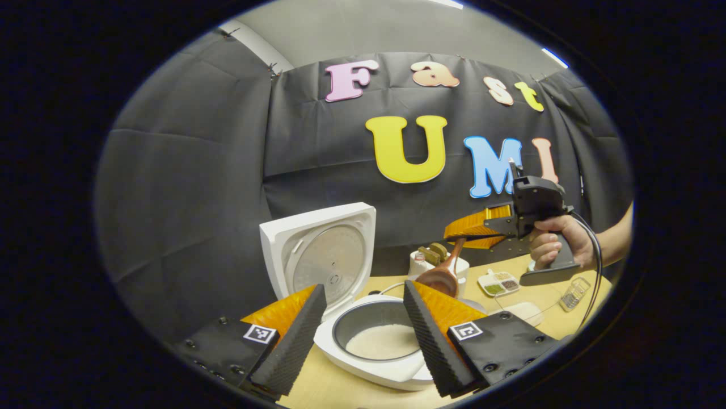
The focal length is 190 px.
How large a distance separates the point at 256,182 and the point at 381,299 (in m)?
0.73

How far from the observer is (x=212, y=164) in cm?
48.3

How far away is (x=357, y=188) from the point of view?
76.2 cm

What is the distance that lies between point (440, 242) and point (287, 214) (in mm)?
731

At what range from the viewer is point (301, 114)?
0.75 metres

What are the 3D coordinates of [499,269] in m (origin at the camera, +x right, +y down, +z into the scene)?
(0.677, 0.347, 0.660)

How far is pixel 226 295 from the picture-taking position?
457mm

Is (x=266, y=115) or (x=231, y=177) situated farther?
(x=266, y=115)

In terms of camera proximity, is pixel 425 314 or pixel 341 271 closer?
pixel 425 314

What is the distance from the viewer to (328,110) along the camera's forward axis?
73.2 cm

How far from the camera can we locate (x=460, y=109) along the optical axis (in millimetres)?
656

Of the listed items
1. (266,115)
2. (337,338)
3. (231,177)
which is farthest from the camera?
(266,115)

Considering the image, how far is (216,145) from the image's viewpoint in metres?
0.49

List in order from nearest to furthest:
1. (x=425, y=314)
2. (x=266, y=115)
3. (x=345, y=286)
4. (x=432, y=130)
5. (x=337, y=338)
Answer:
(x=425, y=314) < (x=337, y=338) < (x=345, y=286) < (x=432, y=130) < (x=266, y=115)

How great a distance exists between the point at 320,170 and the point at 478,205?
0.74 meters

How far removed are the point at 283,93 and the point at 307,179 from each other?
23.83 inches

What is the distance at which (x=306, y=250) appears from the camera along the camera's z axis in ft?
0.88

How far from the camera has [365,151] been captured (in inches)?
29.00

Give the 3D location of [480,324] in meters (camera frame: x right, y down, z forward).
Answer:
(0.061, 0.069, 0.059)

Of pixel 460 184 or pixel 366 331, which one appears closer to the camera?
pixel 366 331

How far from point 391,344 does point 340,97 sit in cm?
109.4

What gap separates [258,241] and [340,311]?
529mm

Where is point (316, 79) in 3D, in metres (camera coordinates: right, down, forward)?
(-0.247, -0.779, 0.717)
